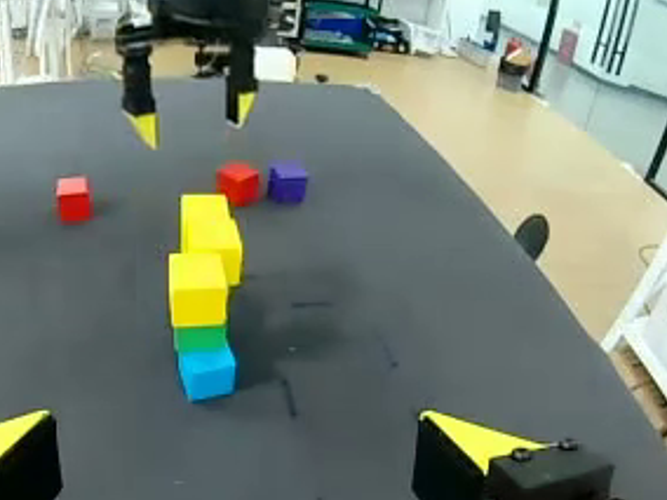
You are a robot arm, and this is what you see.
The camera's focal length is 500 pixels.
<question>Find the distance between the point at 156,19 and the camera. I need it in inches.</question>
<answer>I'd estimate 13.7 in.</answer>
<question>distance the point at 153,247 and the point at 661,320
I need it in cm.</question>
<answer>They're about 154.5 cm apart.</answer>
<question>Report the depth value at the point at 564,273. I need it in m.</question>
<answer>It's about 1.935 m away.</answer>
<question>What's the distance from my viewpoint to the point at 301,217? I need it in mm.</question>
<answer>Approximately 491 mm.</answer>
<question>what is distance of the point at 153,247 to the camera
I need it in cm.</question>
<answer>I'd say 40.8 cm.</answer>
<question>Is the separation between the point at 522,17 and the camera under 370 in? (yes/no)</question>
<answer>Yes.</answer>
